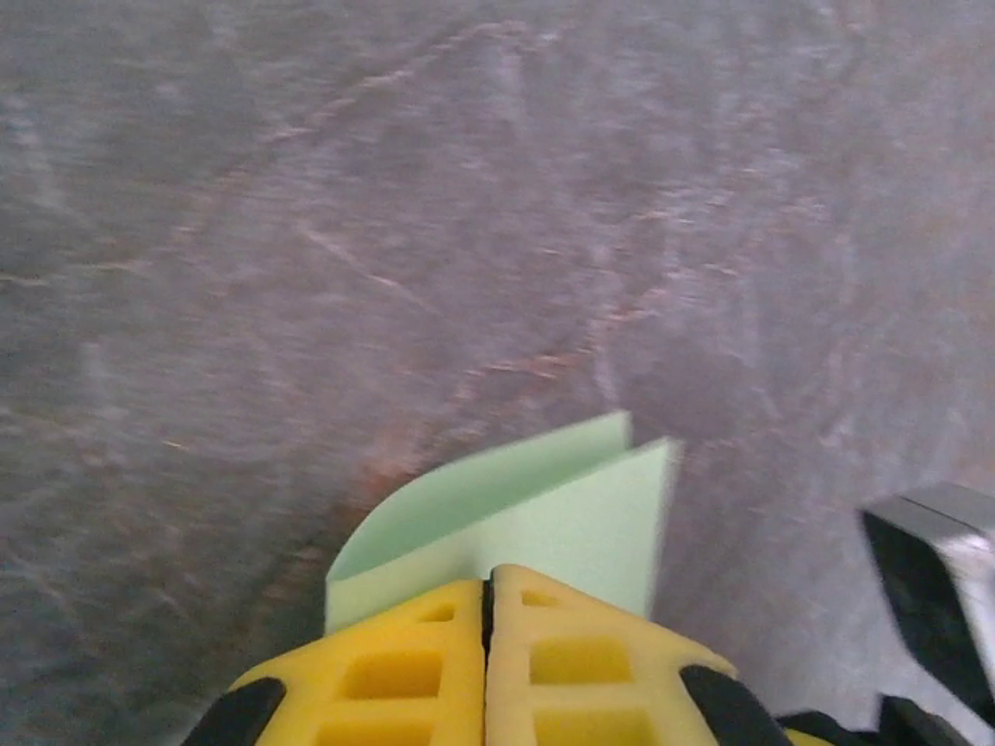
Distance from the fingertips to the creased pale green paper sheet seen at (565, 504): 0.035 meters.
